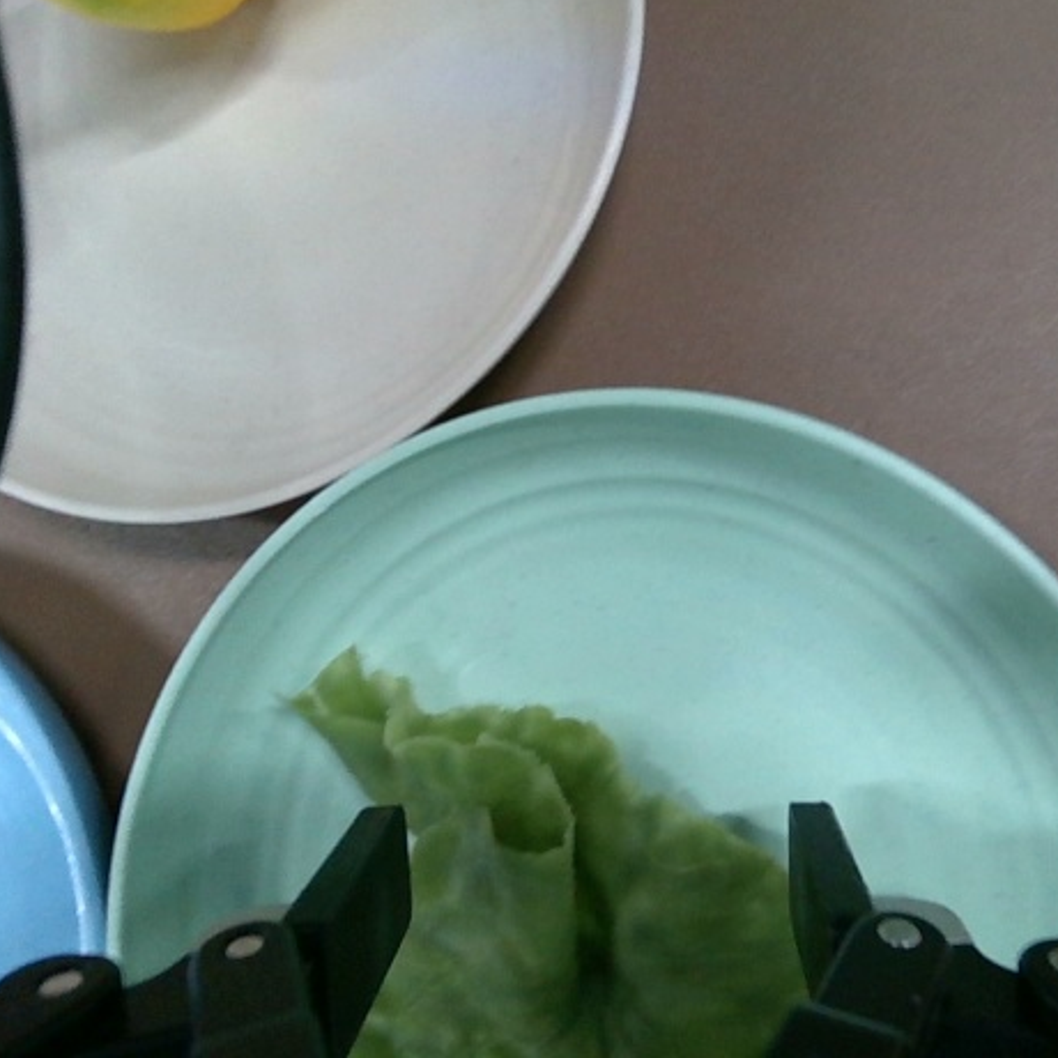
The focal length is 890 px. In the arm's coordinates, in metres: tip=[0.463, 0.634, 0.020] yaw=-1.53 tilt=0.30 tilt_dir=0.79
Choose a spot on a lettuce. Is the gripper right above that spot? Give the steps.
Lettuce: pixel (534, 875)
Going straight down, the gripper lands at: (597, 833)
Offset right in the image ≈ -0.008 m
Offset up in the image ≈ -0.005 m
Image right, in the arm's axes = (cos(yaw), sin(yaw)) = (cos(-1.53), sin(-1.53)) = (0.041, -0.999)
Image up, in the arm's axes = (-sin(yaw), cos(yaw)) = (0.999, 0.041)
Move = offset right * image right + offset up * image up = -0.008 * (0.041, -0.999) + (-0.005) * (0.999, 0.041) = (-0.005, 0.008) m
Target = tip + move = (0.463, 0.634) + (-0.005, 0.008) = (0.458, 0.642) m
Distance to move = sqrt((-0.005)^2 + 0.008^2) = 0.009 m
Lined up (within 0.02 m)? 0.009 < 0.02, so yes
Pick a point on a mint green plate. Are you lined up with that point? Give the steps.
Mint green plate: pixel (836, 599)
Going straight down, the gripper lands at: (597, 833)
Offset right in the image ≈ 0.045 m
Offset up in the image ≈ 0.042 m
Image right, in the arm's axes = (cos(yaw), sin(yaw)) = (cos(-1.53), sin(-1.53)) = (0.041, -0.999)
Image up, in the arm's axes = (-sin(yaw), cos(yaw)) = (0.999, 0.041)
Move = offset right * image right + offset up * image up = 0.045 * (0.041, -0.999) + 0.042 * (0.999, 0.041) = (0.044, -0.043) m
Target = tip + move = (0.463, 0.634) + (0.044, -0.043) = (0.507, 0.591) m
Distance to move = sqrt(0.044^2 + (-0.043)^2) = 0.062 m
Lined up (within 0.02 m)? 0.062 >= 0.02, so no
